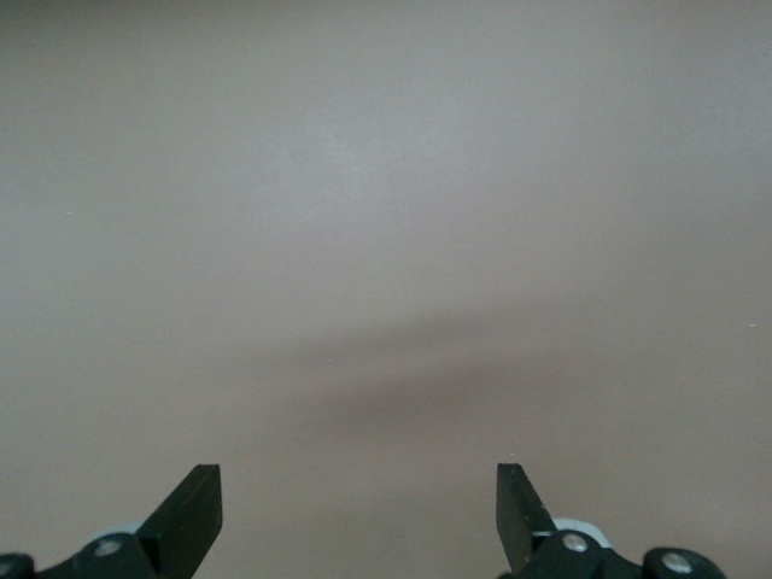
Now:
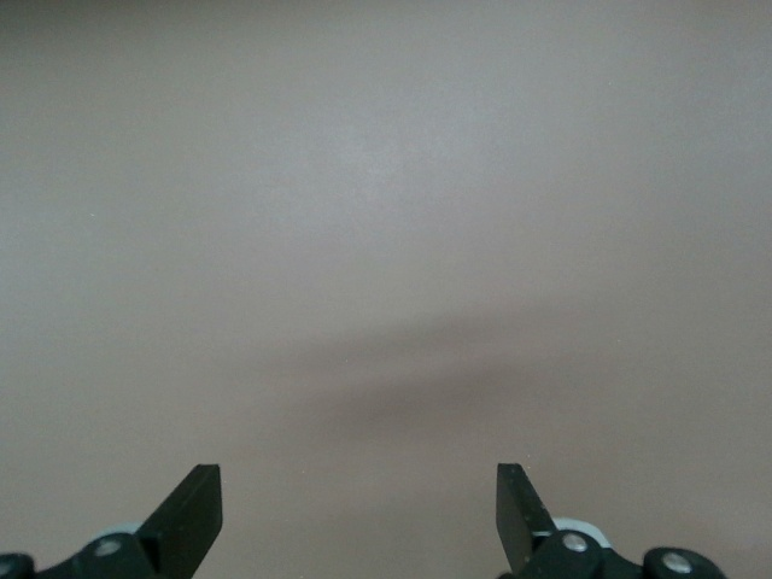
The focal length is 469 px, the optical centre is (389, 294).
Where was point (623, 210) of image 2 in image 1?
[605, 207]
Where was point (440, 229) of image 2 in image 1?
[425, 227]
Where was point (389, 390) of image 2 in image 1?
[375, 388]
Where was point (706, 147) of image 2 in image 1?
[686, 144]
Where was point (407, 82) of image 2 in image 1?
[389, 80]
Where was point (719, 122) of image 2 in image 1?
[698, 119]
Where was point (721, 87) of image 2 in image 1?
[700, 84]
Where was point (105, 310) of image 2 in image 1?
[86, 312]
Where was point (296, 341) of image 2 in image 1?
[281, 341]
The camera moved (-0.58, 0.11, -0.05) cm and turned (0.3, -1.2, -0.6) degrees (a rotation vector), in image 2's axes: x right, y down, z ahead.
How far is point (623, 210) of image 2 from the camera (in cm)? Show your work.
Same point in image 1: (605, 207)
Lens distortion: small
Corrected for the turn = (605, 207) rotated by (-0.3, 1.2, 0.6) degrees = (618, 211)
Shift in x = 618 - 623 = -5 px, too small to triangulate
Depth by eye ≈ 55.1 cm
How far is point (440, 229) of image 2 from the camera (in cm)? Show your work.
Same point in image 1: (425, 227)
Lens distortion: small
Corrected for the turn = (425, 227) rotated by (-0.3, 1.2, 0.6) degrees = (436, 230)
Shift in x = 436 - 440 = -4 px, too small to triangulate
Depth by eye ≈ 55.6 cm
